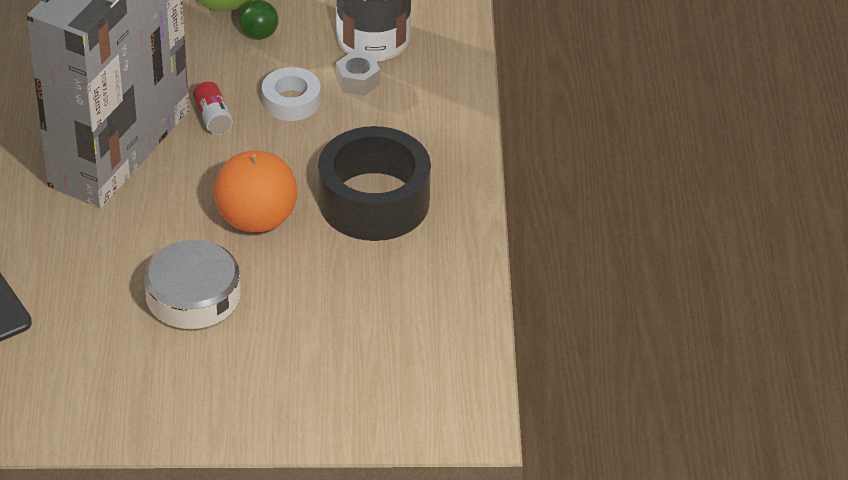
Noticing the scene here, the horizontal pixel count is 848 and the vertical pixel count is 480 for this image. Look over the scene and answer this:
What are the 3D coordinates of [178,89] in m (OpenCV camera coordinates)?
(-0.235, -0.144, 2.337)

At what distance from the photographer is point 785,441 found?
296.2cm

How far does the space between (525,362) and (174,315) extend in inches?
37.52

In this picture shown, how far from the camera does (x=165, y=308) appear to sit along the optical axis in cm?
215.9

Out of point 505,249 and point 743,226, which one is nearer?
point 505,249

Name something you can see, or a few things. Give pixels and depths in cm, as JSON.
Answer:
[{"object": "box", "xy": [105, 88], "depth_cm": 220.1}, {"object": "ball", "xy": [258, 19], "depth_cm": 242.3}]

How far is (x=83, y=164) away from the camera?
7.374 ft

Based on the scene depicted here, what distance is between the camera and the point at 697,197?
325.5 cm

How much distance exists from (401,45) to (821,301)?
92.0cm

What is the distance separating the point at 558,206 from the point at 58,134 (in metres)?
1.127

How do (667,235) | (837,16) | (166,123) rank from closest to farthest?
(166,123) → (667,235) → (837,16)

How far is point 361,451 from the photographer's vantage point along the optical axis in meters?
2.081

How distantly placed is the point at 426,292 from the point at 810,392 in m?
0.946

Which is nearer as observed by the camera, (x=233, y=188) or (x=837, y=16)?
(x=233, y=188)

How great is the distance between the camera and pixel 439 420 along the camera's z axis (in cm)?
210.7

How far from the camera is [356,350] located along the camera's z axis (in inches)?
85.11

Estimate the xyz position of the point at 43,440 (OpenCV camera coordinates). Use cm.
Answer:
(-32.5, 17.1, 208.2)

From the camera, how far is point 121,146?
2.271 meters
